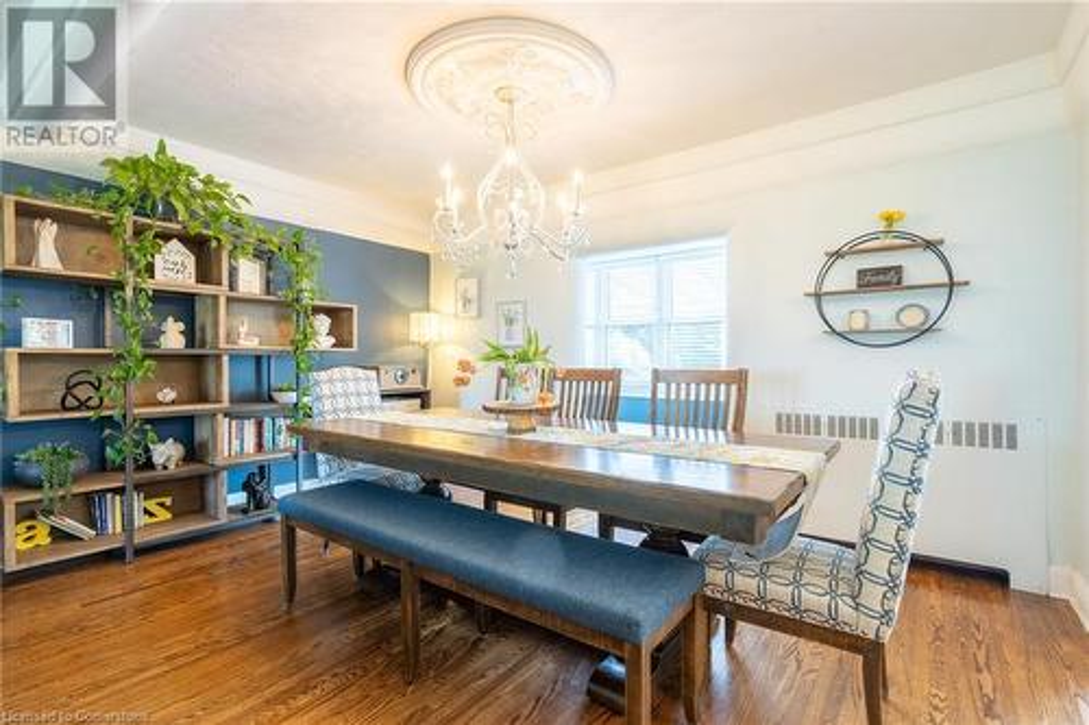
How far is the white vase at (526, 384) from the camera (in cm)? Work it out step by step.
Edges: (524, 363), (524, 404)
Actual size ≈ 17.2 cm
Apparent size = 404 - 363 = 41 px
Focal length ≈ 510 px
Depth = focal length × actual size / apparent size = 510 × 17.2 / 41 = 214.0 cm
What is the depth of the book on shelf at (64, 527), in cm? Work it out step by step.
Edges: (40, 514), (93, 538)
Actual size ≈ 31.2 cm
Apparent size = √((93 - 40)² + (538 - 514)²) = 58 px
Depth = focal length × actual size / apparent size = 510 × 31.2 / 58 = 274.3 cm
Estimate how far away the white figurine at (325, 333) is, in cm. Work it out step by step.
Edges: (323, 313), (325, 350)
Actual size ≈ 27.5 cm
Apparent size = √((325 - 323)² + (350 - 313)²) = 37 px
Depth = focal length × actual size / apparent size = 510 × 27.5 / 37 = 379.1 cm
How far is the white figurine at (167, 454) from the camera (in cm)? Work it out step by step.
Edges: (150, 454), (185, 454)
Actual size ≈ 21.0 cm
Apparent size = 185 - 150 = 35 px
Depth = focal length × actual size / apparent size = 510 × 21.0 / 35 = 306.0 cm
